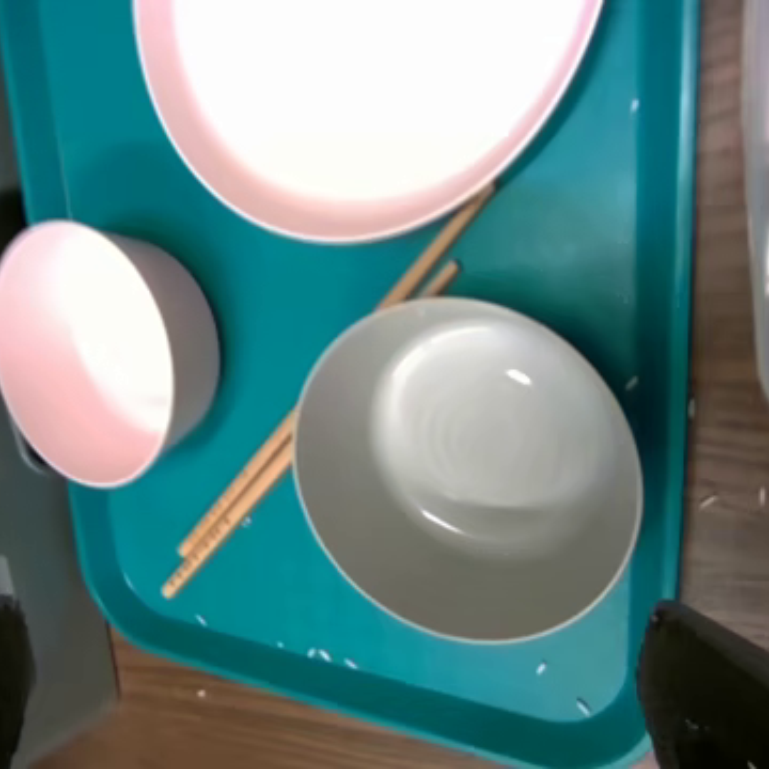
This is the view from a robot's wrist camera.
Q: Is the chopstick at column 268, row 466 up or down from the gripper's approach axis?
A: down
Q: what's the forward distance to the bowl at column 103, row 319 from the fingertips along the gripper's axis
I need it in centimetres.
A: 25.8
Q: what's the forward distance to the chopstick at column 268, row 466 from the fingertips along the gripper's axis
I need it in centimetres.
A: 20.5
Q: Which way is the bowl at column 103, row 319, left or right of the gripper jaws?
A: left
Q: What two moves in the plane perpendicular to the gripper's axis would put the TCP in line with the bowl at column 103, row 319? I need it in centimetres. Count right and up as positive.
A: [-11.7, -4.5]
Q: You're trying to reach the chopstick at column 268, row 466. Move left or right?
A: left
